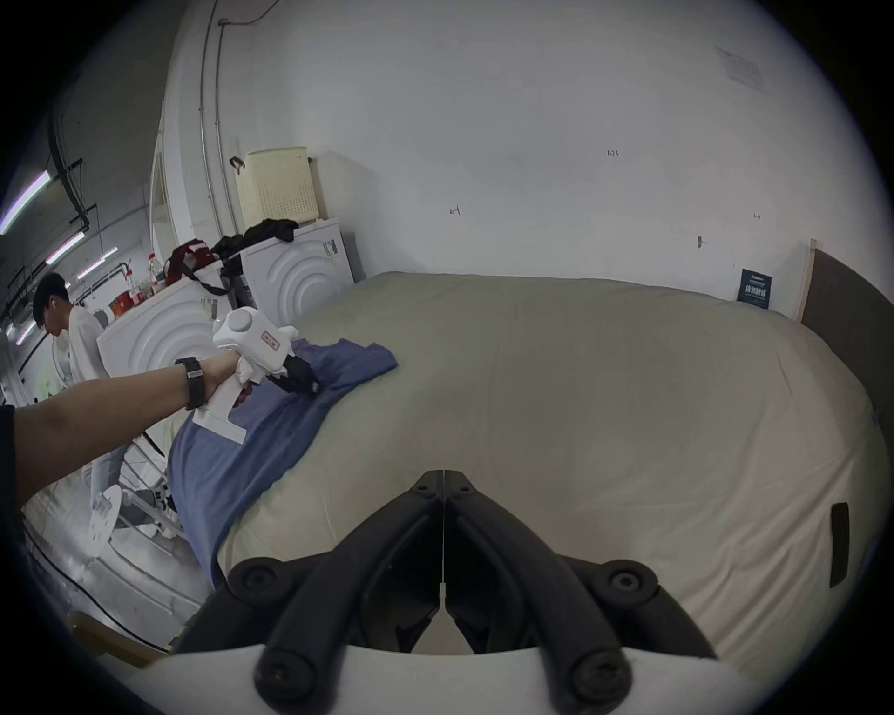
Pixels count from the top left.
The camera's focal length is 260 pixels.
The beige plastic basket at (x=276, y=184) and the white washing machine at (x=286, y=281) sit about 56.8 centimeters from each other.
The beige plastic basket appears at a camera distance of 94.7 centimeters.
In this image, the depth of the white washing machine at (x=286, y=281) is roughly 95.8 centimeters.
